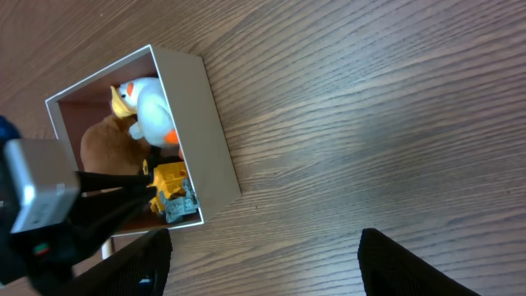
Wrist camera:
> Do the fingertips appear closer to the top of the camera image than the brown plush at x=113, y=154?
No.
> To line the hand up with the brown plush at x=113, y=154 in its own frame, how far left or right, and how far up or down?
Left by 19.2 cm, then down by 8.1 cm.
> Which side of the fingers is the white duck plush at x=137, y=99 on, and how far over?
Left by 15.4 cm.
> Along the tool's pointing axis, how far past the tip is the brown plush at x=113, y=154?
About 23.5 cm.
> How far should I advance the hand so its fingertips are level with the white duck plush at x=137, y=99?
About 25.1 cm.
